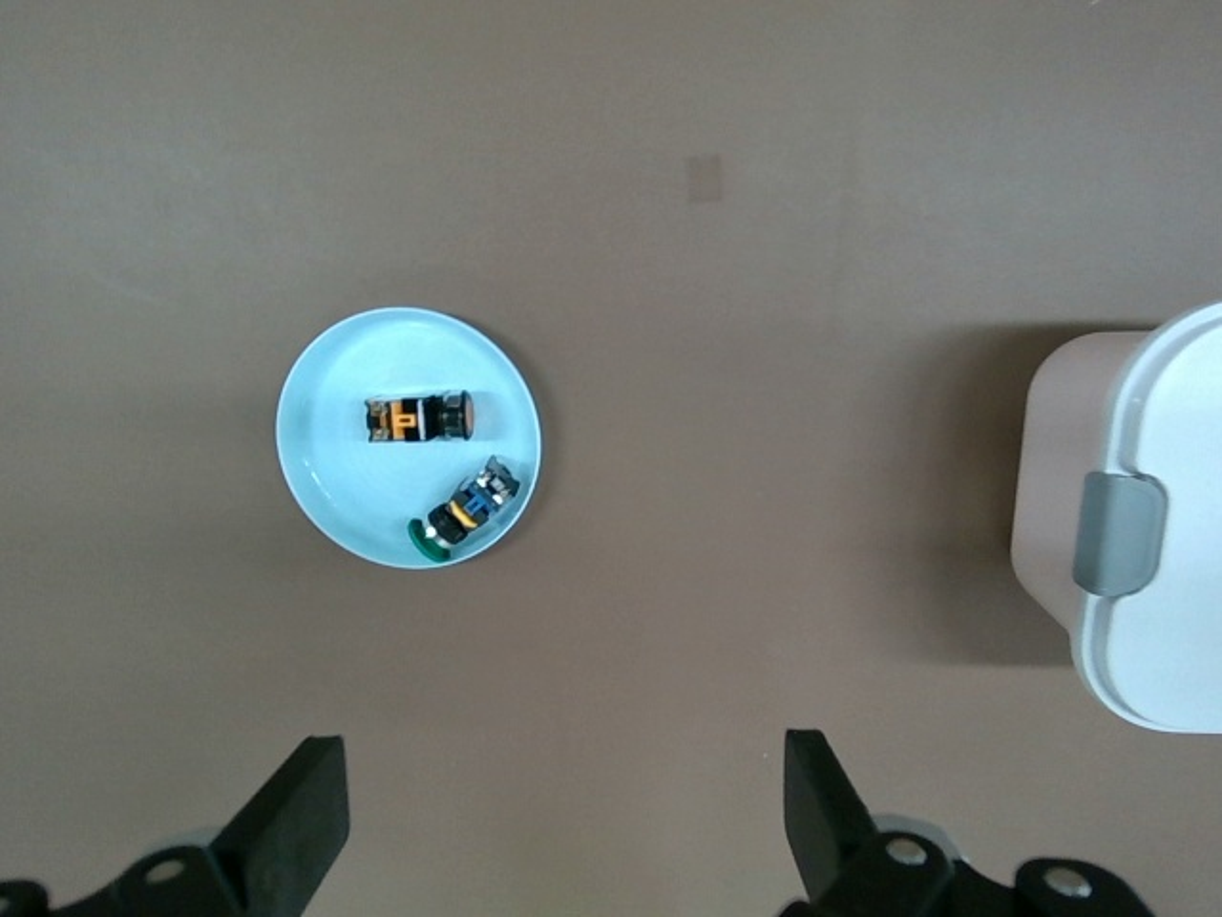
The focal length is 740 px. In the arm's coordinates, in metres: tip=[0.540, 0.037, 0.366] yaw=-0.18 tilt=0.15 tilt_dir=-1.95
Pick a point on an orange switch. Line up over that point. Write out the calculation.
Orange switch: at (417, 415)
Spot straight below the gripper: (617, 431)
Gap right in the picture ~ -0.131 m
Gap up in the picture ~ 0.021 m
Picture right, in the arm's axes = (cos(yaw), sin(yaw)) = (cos(-0.18), sin(-0.18)) = (0.984, -0.179)
Picture up, in the arm's axes = (-sin(yaw), cos(yaw)) = (0.179, 0.984)
Move = gap right * picture right + gap up * picture up = -0.131 * (0.984, -0.179) + 0.021 * (0.179, 0.984) = (-0.125, 0.044) m
Target = tip + move = (0.540, 0.037) + (-0.125, 0.044) = (0.415, 0.081) m
Distance to move = sqrt((-0.125)**2 + 0.044**2) = 0.133 m
Already lined up (within 0.02 m)? 0.133 >= 0.02, so no
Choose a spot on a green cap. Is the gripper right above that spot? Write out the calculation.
Green cap: at (463, 514)
Spot straight below the gripper: (617, 431)
Gap right in the picture ~ -0.105 m
Gap up in the picture ~ -0.049 m
Picture right, in the arm's axes = (cos(yaw), sin(yaw)) = (cos(-0.18), sin(-0.18)) = (0.984, -0.179)
Picture up, in the arm's axes = (-sin(yaw), cos(yaw)) = (0.179, 0.984)
Move = gap right * picture right + gap up * picture up = -0.105 * (0.984, -0.179) + (-0.049) * (0.179, 0.984) = (-0.112, -0.029) m
Target = tip + move = (0.540, 0.037) + (-0.112, -0.029) = (0.428, 0.008) m
Distance to move = sqrt((-0.112)**2 + (-0.029)**2) = 0.116 m
Lined up (within 0.02 m)? 0.116 >= 0.02, so no
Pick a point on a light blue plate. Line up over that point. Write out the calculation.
Light blue plate: at (329, 467)
Spot straight below the gripper: (617, 431)
Gap right in the picture ~ -0.209 m
Gap up in the picture ~ -0.021 m
Picture right, in the arm's axes = (cos(yaw), sin(yaw)) = (cos(-0.18), sin(-0.18)) = (0.984, -0.179)
Picture up, in the arm's axes = (-sin(yaw), cos(yaw)) = (0.179, 0.984)
Move = gap right * picture right + gap up * picture up = -0.209 * (0.984, -0.179) + (-0.021) * (0.179, 0.984) = (-0.209, 0.017) m
Target = tip + move = (0.540, 0.037) + (-0.209, 0.017) = (0.331, 0.054) m
Distance to move = sqrt((-0.209)**2 + 0.017**2) = 0.210 m
Already lined up (within 0.02 m)? 0.210 >= 0.02, so no
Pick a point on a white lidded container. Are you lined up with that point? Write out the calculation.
White lidded container: at (1154, 631)
Spot straight below the gripper: (617, 431)
Gap right in the picture ~ 0.286 m
Gap up in the picture ~ -0.083 m
Picture right, in the arm's axes = (cos(yaw), sin(yaw)) = (cos(-0.18), sin(-0.18)) = (0.984, -0.179)
Picture up, in the arm's axes = (-sin(yaw), cos(yaw)) = (0.179, 0.984)
Move = gap right * picture right + gap up * picture up = 0.286 * (0.984, -0.179) + (-0.083) * (0.179, 0.984) = (0.267, -0.133) m
Target = tip + move = (0.540, 0.037) + (0.267, -0.133) = (0.807, -0.096) m
Distance to move = sqrt(0.267**2 + (-0.133)**2) = 0.298 m
Lined up (within 0.02 m)? 0.298 >= 0.02, so no
